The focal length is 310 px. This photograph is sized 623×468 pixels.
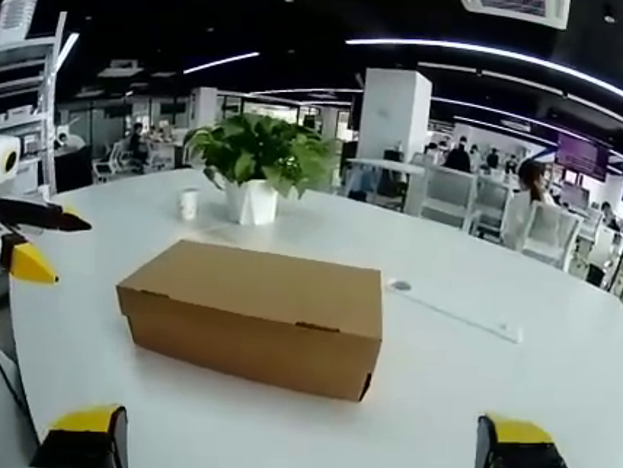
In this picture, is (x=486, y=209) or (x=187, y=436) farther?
(x=486, y=209)

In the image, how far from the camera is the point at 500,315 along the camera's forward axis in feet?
1.593

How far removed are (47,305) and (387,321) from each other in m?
0.569

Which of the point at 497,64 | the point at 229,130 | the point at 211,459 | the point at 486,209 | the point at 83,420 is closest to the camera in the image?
the point at 83,420

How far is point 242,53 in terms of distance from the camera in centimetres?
472.3

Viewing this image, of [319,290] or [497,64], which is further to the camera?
[497,64]

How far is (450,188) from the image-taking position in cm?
231.7

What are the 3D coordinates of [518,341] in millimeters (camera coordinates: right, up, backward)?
(351, -168, -407)

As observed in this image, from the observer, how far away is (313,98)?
5.624m

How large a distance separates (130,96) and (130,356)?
21.684 feet

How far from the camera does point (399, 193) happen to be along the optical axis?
4.087 m

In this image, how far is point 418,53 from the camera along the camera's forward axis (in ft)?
13.865

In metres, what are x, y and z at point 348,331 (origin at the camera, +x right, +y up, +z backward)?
(0.034, -0.088, -0.266)

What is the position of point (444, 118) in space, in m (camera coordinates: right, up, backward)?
(2.654, 2.366, -5.473)

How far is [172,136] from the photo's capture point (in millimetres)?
5571

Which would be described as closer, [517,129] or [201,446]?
[201,446]

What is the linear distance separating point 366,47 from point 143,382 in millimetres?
5305

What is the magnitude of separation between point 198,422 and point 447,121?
21.080 feet

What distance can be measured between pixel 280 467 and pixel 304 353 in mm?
112

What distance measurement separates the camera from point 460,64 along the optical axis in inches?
165.66

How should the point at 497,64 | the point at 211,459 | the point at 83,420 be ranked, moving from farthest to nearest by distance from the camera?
the point at 497,64 → the point at 211,459 → the point at 83,420

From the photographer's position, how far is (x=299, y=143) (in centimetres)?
75.0

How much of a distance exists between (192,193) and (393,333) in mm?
658
